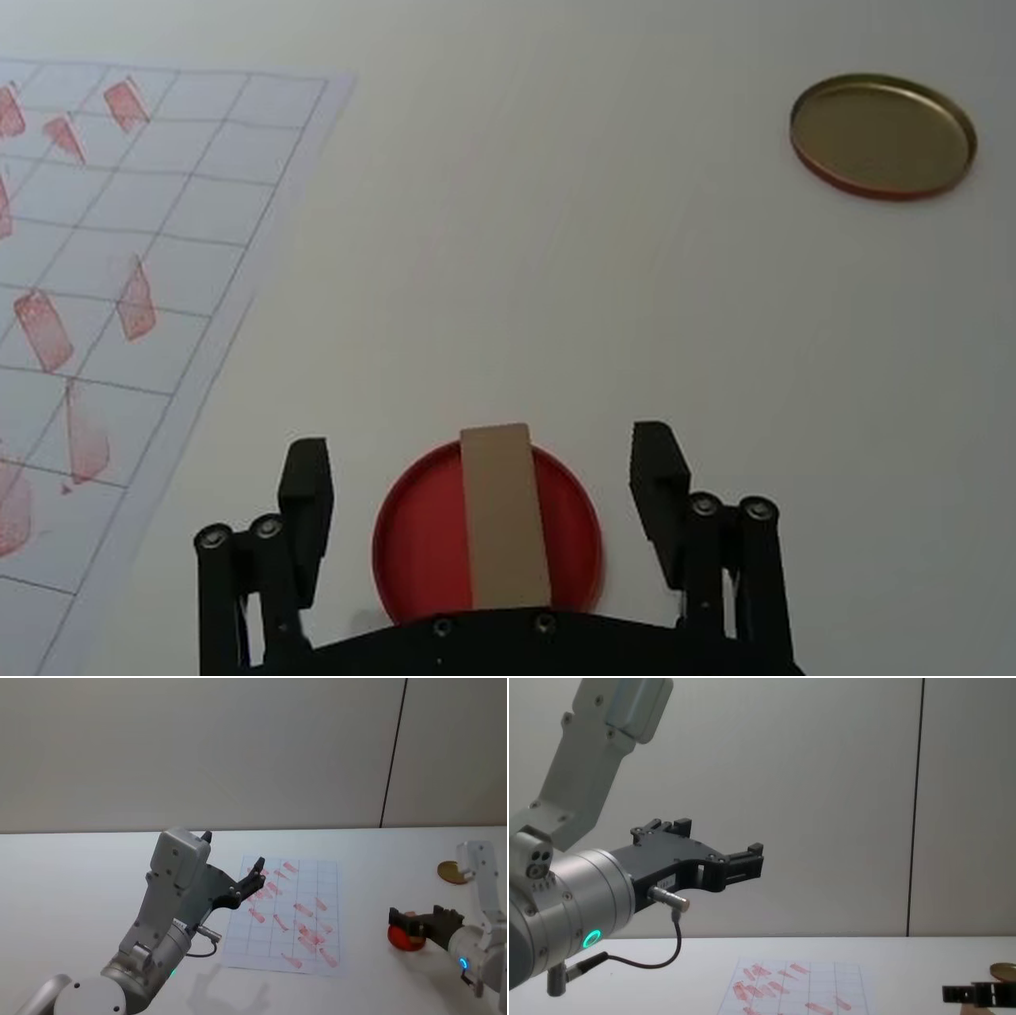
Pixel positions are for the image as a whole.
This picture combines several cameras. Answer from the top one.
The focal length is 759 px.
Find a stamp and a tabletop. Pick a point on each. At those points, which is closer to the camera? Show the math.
Stamp: pixel (501, 522), depth: about 18.1 cm
Tabletop: pixel (616, 185), depth: about 28.9 cm
Depths: 18.1 < 28.9
Closer: stamp
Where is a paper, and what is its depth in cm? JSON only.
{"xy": [195, 168], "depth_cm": 31.9}
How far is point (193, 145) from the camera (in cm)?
32.7
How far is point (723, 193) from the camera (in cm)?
28.1
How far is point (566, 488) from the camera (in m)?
0.219
